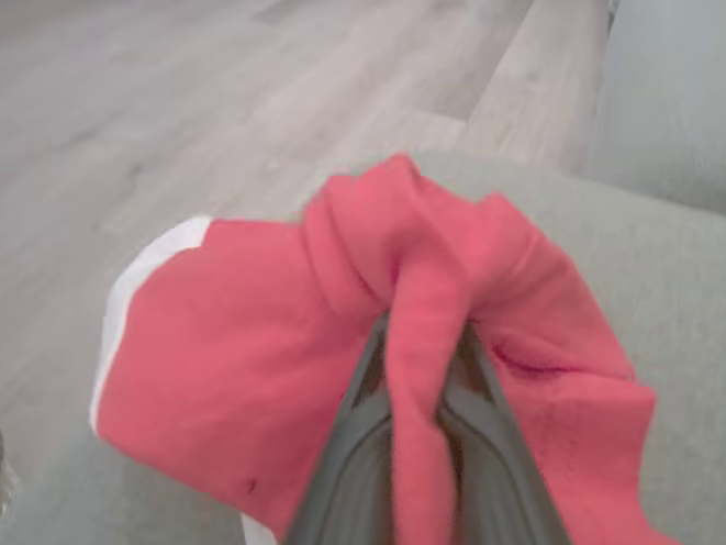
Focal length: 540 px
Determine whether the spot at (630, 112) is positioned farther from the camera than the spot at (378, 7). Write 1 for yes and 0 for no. 0
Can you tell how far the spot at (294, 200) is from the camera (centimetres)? roughly 95.1 centimeters
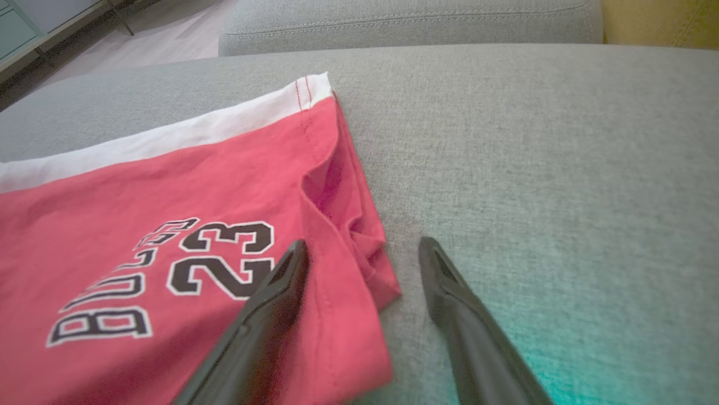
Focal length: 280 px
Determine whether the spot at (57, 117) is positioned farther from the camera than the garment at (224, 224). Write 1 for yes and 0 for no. 1
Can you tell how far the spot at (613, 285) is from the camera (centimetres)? roughly 8.3 centimeters
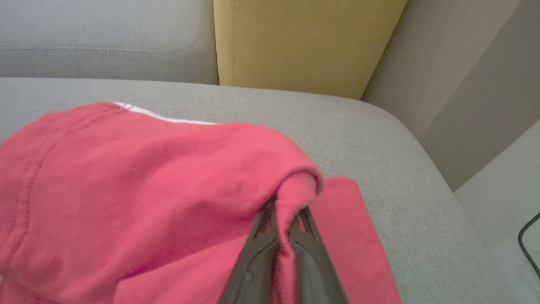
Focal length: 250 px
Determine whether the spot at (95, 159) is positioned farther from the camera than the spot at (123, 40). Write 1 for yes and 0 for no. 0
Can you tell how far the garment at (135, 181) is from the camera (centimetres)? roughly 12.3 centimeters
